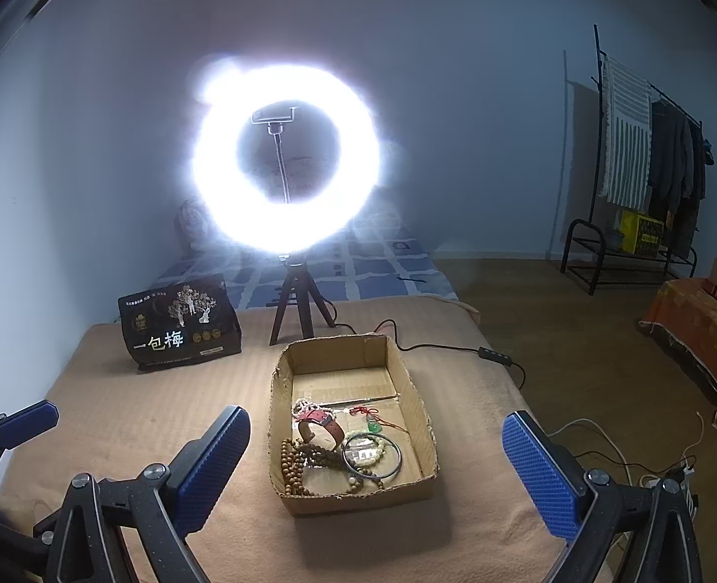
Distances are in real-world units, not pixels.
The estimated distance from the spot at (349,246) to the spot at (513,386) is eighty-one centimetres.
Along the optical axis, the spot at (264,349) is offset behind the spot at (513,386) by eleven centimetres.
Between the spot at (472,497) and the spot at (526,125), the one closer to the camera is the spot at (472,497).
The z-distance from the camera to the spot at (557,222) is one hundred eighty centimetres.
